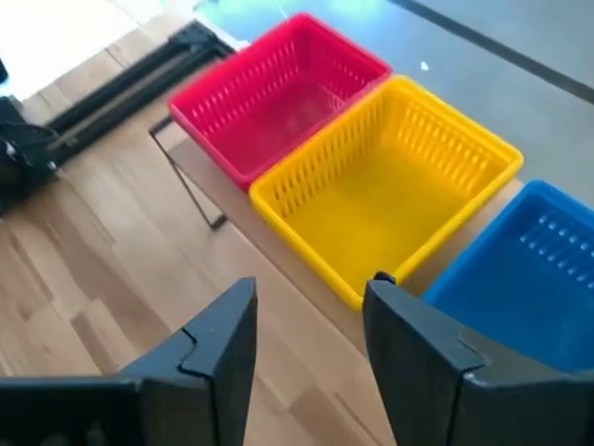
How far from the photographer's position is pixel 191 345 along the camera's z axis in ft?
0.218

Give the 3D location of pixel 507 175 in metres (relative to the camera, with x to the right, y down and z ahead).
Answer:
(0.141, -0.032, 0.277)

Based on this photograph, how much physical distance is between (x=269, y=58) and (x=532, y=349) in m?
0.319

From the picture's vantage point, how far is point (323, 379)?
1.399 feet

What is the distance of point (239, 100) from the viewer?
37.8cm

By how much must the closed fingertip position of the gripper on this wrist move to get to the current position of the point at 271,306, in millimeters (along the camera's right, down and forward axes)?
(-34, 77, 354)

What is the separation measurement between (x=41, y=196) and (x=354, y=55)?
0.476 m

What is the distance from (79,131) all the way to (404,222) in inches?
20.15

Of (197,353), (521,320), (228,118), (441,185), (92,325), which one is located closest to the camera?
(197,353)

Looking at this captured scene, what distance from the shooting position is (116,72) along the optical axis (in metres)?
0.651

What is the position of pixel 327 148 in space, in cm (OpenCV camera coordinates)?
(2.3, -5.7, 31.0)

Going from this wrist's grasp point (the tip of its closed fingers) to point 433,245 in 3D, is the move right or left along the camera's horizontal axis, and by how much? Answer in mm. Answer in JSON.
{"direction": "right", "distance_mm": 80}

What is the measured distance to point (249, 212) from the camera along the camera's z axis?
351 mm

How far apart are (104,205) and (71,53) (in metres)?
0.333

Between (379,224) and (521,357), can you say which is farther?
(379,224)

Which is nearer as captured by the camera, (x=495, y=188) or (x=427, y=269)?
(x=495, y=188)

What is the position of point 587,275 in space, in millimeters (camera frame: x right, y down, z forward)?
(208, 38, 298)

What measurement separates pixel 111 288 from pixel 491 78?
1.789 metres

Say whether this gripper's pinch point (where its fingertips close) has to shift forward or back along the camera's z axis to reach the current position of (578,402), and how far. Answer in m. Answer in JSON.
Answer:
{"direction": "back", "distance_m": 0.067}

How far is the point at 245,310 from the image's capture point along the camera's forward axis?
0.082 m

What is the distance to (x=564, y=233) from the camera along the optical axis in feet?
0.967

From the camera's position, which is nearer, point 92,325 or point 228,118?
point 228,118

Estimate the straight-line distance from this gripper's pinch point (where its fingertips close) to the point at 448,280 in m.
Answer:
0.168

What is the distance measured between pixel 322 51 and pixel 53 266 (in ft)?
1.388

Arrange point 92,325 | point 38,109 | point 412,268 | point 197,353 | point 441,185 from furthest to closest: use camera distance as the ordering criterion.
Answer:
point 38,109 → point 92,325 → point 441,185 → point 412,268 → point 197,353

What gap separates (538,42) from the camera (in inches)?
72.34

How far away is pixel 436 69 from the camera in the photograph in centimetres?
179.4
